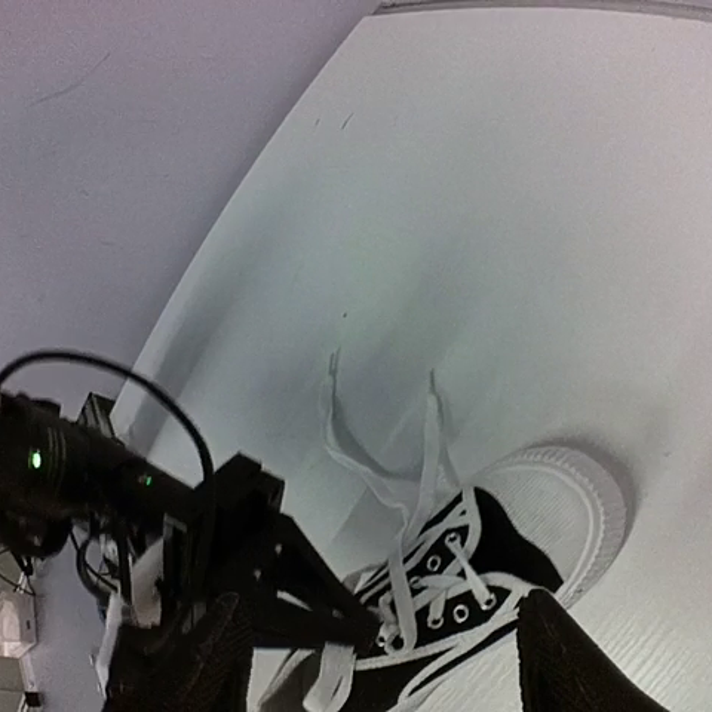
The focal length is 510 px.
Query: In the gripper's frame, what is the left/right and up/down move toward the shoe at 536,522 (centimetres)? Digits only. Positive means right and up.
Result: +7.2, -9.1
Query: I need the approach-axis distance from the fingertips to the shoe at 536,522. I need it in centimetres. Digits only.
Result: 11.3
